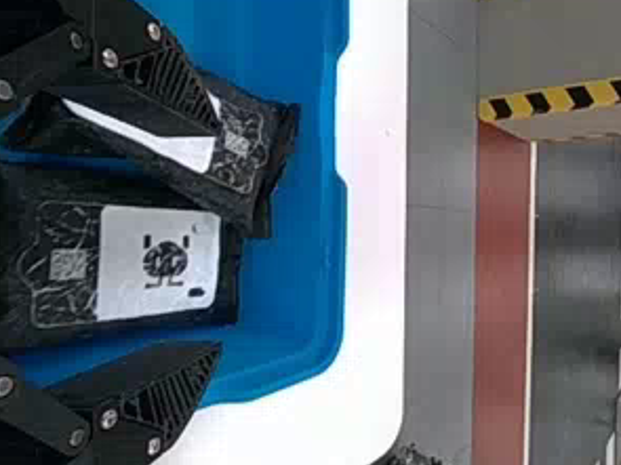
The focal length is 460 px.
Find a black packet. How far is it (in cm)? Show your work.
Pixel: (121, 259)
Endpoints: (117, 332), (121, 178)
Size in the image = √((121 − 117)² + (332 − 178)²) = 154 px
Real size ≈ 7.8 cm
Distance from the camera = focal length × real size / size in the image = 460 × 7.8 / 154 = 23.3 cm
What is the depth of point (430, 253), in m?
2.00
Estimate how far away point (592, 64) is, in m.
2.01
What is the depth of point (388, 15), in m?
0.45
